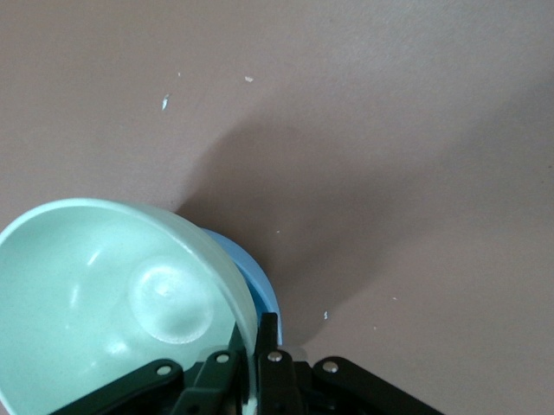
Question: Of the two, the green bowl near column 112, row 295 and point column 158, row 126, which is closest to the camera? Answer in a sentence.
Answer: Between point column 158, row 126 and the green bowl near column 112, row 295, the nearer to the camera turns out to be the green bowl near column 112, row 295.

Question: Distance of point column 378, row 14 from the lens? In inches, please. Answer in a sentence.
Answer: Point column 378, row 14 appears at a camera distance of 7 inches.

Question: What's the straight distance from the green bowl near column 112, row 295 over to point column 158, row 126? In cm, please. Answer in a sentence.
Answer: Between the green bowl near column 112, row 295 and point column 158, row 126, the distance is 11 centimeters.

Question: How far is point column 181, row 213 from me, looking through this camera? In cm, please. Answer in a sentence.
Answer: The camera is separated from point column 181, row 213 by 23 centimeters.

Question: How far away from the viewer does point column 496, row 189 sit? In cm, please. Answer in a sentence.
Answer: From where the picture was taken, point column 496, row 189 is about 19 centimeters away.

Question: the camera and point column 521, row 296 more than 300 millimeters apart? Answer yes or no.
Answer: no

